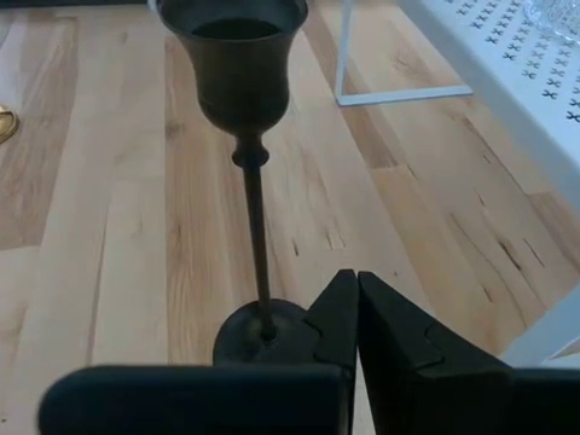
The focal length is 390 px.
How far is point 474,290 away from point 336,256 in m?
0.101

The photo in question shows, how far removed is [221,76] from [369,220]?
0.775 feet

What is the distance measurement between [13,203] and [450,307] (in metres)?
0.335

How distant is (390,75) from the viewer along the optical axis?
44.8 cm

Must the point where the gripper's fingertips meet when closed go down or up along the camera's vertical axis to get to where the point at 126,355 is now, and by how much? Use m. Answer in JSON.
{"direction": "down", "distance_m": 0.063}

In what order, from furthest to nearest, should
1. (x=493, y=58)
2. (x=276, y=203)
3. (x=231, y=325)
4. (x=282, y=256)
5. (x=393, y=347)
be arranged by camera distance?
(x=276, y=203), (x=282, y=256), (x=231, y=325), (x=493, y=58), (x=393, y=347)

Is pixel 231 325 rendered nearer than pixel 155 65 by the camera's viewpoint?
Yes

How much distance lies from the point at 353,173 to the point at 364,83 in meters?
0.146

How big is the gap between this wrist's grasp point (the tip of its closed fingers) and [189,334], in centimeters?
17.2

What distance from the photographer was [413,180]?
338 millimetres

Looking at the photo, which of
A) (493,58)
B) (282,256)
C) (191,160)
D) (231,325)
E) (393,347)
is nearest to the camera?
(393,347)

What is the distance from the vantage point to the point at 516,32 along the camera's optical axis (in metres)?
0.195

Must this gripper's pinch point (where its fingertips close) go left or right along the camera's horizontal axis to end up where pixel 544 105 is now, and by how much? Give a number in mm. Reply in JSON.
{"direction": "right", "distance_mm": 85}

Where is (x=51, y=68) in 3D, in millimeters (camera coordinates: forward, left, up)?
(443, 256, 161)

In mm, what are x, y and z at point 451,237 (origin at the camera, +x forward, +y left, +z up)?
(299, -127, -16)

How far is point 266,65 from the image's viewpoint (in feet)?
0.292

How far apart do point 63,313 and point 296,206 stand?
17.6 cm

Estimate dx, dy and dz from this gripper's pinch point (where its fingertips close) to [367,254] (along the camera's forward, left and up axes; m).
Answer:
(0.181, -0.039, -0.008)

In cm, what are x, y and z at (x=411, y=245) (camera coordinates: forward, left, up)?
(29.4, -9.3, -2.2)

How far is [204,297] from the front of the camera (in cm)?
26.6

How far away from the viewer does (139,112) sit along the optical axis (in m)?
0.395

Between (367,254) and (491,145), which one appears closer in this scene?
(367,254)

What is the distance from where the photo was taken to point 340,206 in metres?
0.319

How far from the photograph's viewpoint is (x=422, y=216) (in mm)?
312

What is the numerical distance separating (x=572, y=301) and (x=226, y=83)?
0.149 m

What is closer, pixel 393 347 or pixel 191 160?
pixel 393 347

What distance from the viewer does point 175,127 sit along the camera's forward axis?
0.381m
